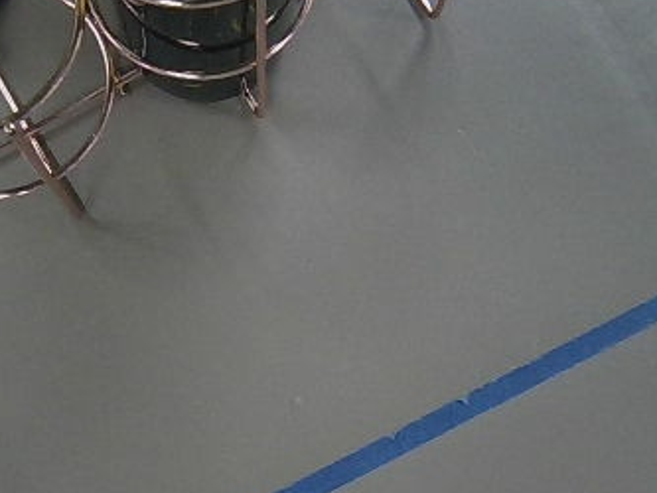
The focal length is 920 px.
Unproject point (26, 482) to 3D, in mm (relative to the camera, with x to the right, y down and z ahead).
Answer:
(-119, 93, 352)

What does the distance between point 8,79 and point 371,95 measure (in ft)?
0.512

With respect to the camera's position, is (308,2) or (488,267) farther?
(488,267)

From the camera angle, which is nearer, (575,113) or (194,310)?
(194,310)

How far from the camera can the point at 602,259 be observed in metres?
0.393

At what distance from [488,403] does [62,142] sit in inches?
8.15

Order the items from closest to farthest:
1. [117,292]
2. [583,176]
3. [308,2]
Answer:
[308,2] → [117,292] → [583,176]

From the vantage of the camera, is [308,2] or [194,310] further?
[194,310]

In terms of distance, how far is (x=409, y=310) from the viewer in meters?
0.381

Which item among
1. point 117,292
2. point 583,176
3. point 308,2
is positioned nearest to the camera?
point 308,2

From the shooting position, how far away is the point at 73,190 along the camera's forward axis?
377mm

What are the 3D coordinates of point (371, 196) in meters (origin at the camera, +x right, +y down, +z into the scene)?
(0.018, -0.021, 0.390)

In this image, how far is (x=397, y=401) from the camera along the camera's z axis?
1.223ft

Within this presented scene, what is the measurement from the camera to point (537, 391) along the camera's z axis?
37.9cm

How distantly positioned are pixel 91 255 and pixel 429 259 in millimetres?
140

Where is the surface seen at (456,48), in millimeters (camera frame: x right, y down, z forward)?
(55, -86, 408)

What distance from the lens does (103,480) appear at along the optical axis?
35.5cm

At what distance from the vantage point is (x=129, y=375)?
36.5 centimetres

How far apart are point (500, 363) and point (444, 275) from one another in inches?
1.67

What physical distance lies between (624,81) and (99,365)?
25.5 centimetres

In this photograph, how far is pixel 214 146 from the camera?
388mm

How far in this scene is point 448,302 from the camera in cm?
38.3

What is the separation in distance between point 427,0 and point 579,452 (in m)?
0.201
